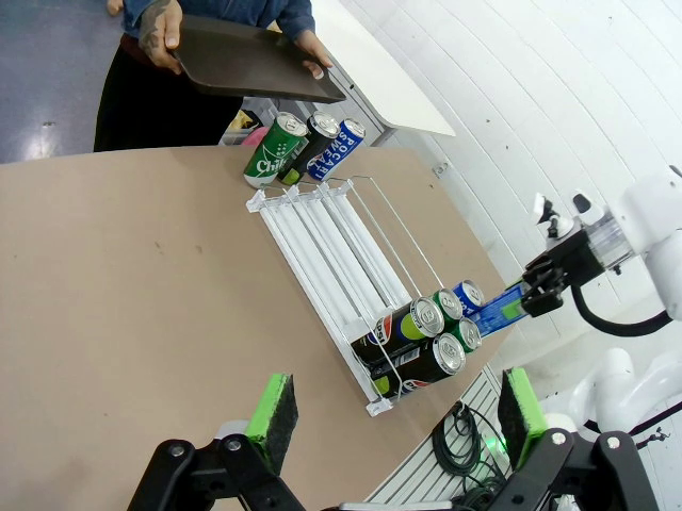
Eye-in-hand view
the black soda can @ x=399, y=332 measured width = 5 cm.
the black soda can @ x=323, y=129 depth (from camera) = 60 cm.
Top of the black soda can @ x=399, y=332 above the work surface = 15 cm.
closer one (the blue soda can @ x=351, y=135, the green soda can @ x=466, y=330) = The green soda can.
